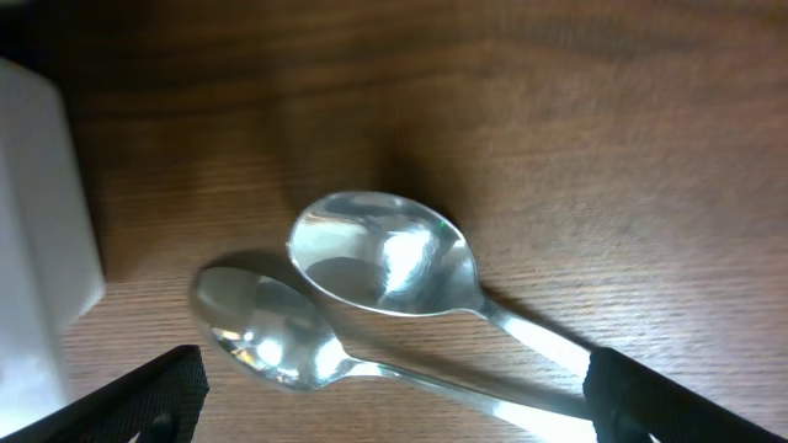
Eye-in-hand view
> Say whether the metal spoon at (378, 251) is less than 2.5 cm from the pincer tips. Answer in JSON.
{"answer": false}
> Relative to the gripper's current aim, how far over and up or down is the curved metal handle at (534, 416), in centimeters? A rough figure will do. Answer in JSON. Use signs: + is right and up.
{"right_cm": 5, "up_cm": -6}
